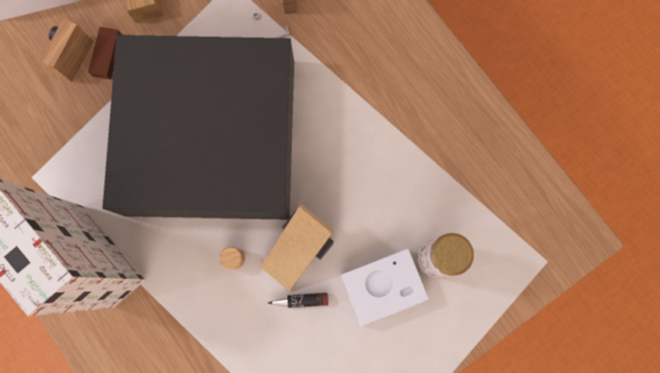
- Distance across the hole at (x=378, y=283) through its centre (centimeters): 3.8
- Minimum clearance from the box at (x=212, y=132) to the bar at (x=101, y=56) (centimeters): 3.2
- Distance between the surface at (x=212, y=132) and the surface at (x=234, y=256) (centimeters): 17.5
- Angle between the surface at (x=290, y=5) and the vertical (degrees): 0
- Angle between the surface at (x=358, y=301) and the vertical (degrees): 90
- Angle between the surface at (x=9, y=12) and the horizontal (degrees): 90
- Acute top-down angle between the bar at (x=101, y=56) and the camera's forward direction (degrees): 11
